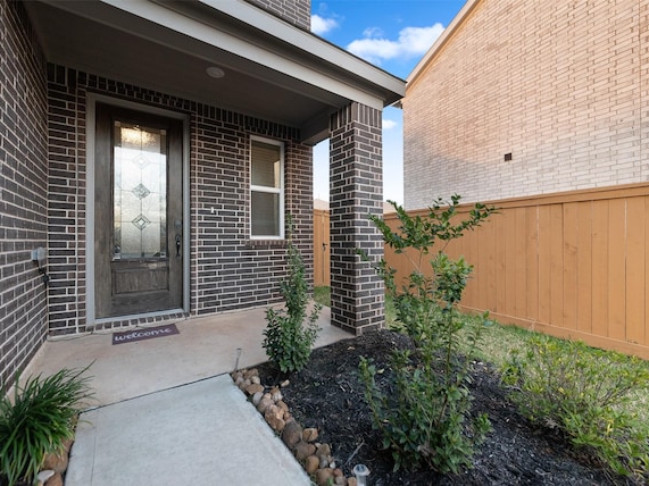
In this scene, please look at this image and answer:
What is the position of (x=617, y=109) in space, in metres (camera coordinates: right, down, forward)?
(4.57, -2.08, 4.72)

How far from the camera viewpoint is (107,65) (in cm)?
291

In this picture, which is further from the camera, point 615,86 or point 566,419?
point 615,86

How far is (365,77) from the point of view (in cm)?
305

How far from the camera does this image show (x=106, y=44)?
2.62 m

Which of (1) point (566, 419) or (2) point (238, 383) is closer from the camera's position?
(1) point (566, 419)

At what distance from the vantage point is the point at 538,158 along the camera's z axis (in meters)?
5.88

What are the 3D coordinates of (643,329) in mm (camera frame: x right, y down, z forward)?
(2841, 775, 2699)

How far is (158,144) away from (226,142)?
0.80 meters

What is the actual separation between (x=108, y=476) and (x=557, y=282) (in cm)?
407

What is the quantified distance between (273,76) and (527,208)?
10.5 feet

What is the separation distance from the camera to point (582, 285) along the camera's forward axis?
310cm

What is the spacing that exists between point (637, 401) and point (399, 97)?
10.9ft

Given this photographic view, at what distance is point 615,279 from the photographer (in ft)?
9.41

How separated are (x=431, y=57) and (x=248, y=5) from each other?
787 cm

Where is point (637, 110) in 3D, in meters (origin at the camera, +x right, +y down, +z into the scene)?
(4.65, -1.97, 4.52)

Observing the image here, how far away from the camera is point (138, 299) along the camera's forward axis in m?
3.34

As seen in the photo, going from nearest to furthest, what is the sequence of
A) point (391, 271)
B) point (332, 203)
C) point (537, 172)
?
point (391, 271) < point (332, 203) < point (537, 172)

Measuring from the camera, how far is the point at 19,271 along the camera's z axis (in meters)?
2.07

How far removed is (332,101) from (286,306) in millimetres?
2267

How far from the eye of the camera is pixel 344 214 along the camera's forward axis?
3283 millimetres

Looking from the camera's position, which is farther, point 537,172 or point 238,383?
point 537,172

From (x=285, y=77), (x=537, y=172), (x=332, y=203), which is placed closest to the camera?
(x=285, y=77)
